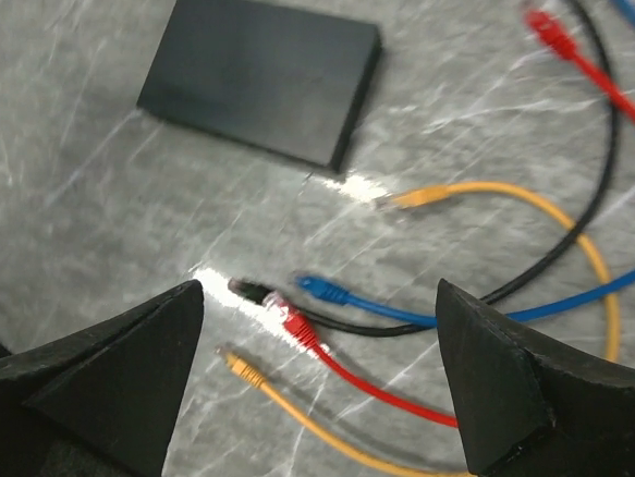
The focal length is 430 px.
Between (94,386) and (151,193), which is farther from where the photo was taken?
(151,193)

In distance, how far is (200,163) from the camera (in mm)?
329

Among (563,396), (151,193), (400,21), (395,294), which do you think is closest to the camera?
(563,396)

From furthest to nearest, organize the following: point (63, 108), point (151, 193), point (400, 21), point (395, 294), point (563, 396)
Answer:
point (63, 108) → point (151, 193) → point (400, 21) → point (395, 294) → point (563, 396)

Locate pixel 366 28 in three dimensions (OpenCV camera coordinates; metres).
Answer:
(0.032, -0.137, 0.278)

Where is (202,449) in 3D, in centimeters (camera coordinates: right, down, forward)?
(-8.1, 14.9, 30.2)

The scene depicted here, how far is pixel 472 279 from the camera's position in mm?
266

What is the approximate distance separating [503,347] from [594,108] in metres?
0.238

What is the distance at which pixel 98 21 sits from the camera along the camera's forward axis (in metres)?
0.373

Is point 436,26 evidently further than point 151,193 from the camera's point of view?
No

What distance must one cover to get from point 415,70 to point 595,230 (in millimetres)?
155

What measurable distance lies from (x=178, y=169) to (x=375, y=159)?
0.153 m

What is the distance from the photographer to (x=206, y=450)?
0.989ft

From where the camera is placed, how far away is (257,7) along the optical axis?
0.991ft

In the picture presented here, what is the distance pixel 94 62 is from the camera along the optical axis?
1.211 feet

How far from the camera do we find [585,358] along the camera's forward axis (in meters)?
0.082

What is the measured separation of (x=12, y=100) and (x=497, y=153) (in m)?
0.412

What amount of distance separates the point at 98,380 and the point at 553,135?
277 millimetres

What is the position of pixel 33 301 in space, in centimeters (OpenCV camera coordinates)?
(-23.4, 5.2, 35.8)

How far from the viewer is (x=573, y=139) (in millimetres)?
259

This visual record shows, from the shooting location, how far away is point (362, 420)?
0.274 meters

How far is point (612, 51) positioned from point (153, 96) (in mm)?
311

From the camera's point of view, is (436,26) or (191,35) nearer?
(436,26)
